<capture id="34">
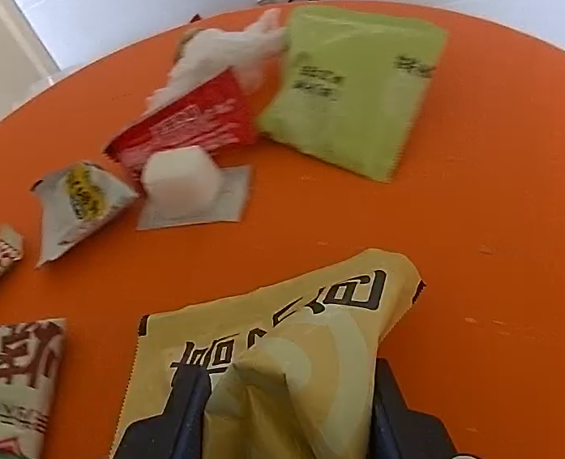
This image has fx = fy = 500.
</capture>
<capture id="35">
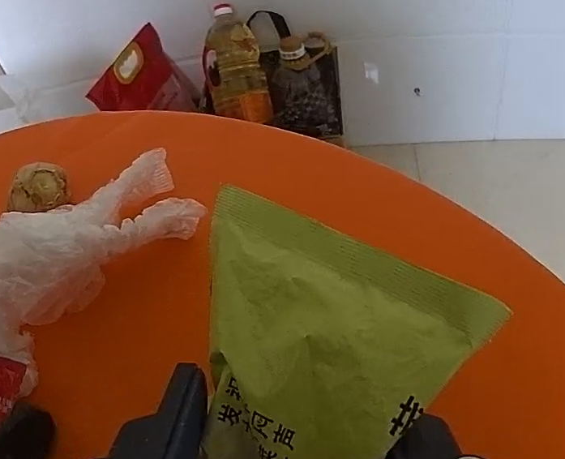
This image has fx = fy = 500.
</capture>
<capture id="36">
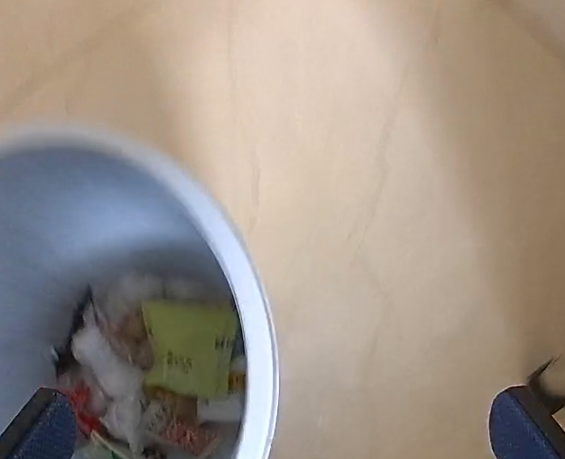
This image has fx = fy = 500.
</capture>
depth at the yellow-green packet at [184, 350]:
39 cm
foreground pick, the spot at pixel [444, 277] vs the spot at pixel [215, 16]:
The spot at pixel [444, 277]
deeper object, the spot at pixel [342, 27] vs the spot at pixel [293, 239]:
The spot at pixel [342, 27]
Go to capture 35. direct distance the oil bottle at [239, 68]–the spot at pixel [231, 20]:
10 cm
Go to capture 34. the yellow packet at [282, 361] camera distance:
10 cm
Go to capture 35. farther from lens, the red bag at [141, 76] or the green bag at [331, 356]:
The red bag
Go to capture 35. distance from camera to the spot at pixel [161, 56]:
92 cm
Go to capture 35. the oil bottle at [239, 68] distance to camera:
85 cm
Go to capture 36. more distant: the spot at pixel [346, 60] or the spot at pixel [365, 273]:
The spot at pixel [346, 60]
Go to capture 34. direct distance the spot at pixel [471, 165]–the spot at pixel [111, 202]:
14 cm
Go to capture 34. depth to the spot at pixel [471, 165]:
17 cm
